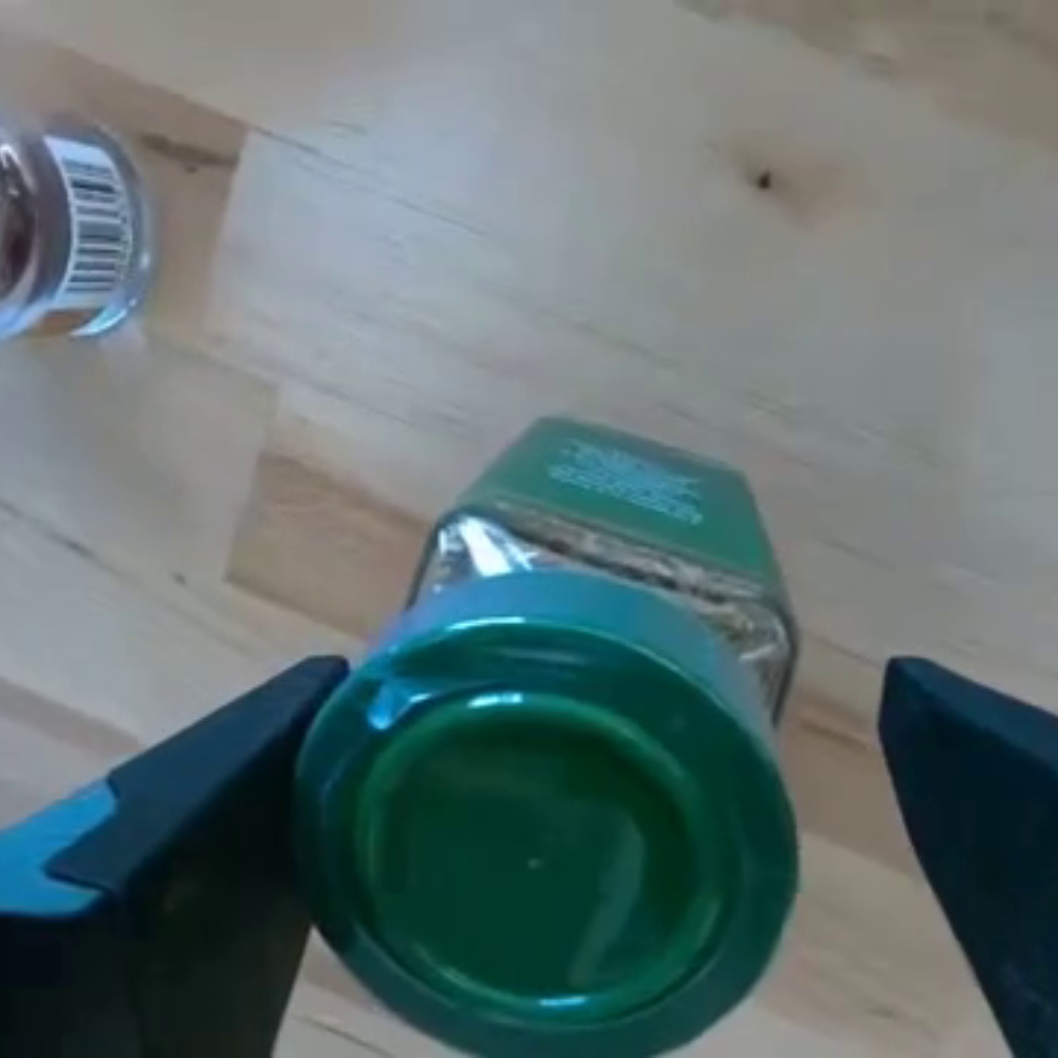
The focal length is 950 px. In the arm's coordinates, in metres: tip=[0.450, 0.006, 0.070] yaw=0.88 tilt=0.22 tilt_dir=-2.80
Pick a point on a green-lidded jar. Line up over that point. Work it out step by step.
Green-lidded jar: at (559, 809)
Spot straight below the gripper: (623, 692)
Offset right in the image ≈ -0.003 m
Offset up in the image ≈ 0.003 m
Image right, in the arm's axes = (cos(yaw), sin(yaw)) = (cos(0.88), sin(0.88)) = (0.637, 0.771)
Image up, in the arm's axes = (-sin(yaw), cos(yaw)) = (-0.771, 0.637)
Move = offset right × image right + offset up × image up = -0.003 × (0.637, 0.771) + 0.003 × (-0.771, 0.637) = (-0.004, 0.000) m
Target = tip + move = (0.450, 0.006) + (-0.004, 0.000) = (0.446, 0.006) m
Distance to move = √((-0.004)² + 0.000²) = 0.004 m
Lined up before moving (within 0.02 m)? 0.004 < 0.02, so yes
